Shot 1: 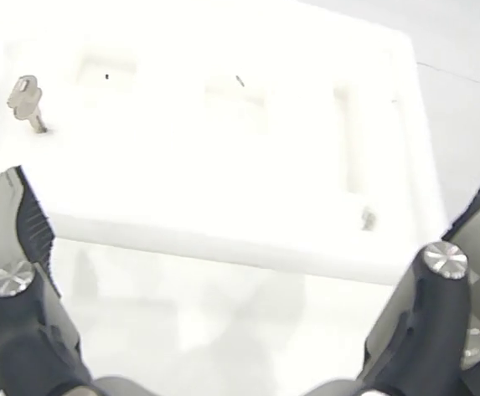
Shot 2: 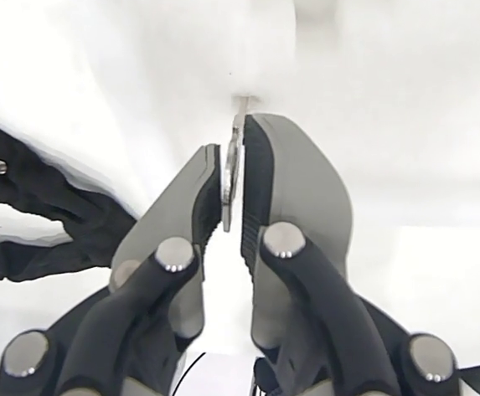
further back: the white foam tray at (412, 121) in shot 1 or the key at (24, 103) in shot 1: The white foam tray
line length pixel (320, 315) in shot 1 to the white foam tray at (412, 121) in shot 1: 14.4 centimetres
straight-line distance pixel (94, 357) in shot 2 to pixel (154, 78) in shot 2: 12.0 centimetres
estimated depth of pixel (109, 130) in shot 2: 18.8 centimetres
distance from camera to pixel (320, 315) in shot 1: 25.1 centimetres
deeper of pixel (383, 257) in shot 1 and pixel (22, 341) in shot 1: Pixel (383, 257) in shot 1
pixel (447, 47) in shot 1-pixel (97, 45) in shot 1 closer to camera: Pixel (97, 45) in shot 1
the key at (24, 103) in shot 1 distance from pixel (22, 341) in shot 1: 15.6 centimetres
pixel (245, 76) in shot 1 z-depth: 26.1 centimetres
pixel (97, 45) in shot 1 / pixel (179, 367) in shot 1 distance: 19.8 centimetres
